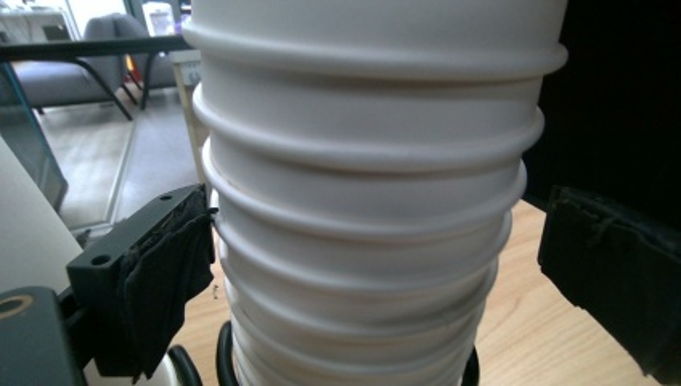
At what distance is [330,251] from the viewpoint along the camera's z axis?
0.06 m

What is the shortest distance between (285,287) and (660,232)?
0.245 ft

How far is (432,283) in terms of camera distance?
0.211 feet

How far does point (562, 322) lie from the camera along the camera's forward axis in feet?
0.98

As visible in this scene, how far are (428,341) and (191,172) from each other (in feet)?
7.05

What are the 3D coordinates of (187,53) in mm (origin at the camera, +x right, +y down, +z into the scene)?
(-575, -522, 1301)

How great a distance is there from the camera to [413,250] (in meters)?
0.06

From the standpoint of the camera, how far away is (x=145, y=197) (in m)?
1.79

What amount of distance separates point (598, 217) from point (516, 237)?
36.0 centimetres

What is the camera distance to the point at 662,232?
0.224 ft

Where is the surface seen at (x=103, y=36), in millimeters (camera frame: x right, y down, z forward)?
(-1843, -1221, 2690)

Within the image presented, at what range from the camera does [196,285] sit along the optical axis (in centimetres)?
8.6

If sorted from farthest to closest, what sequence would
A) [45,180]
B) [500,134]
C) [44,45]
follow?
[45,180]
[44,45]
[500,134]

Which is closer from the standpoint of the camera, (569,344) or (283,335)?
(283,335)

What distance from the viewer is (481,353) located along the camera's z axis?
0.28 metres

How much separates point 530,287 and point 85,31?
131.76 inches

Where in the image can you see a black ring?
(225, 357)

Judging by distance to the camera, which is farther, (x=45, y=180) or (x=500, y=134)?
(x=45, y=180)
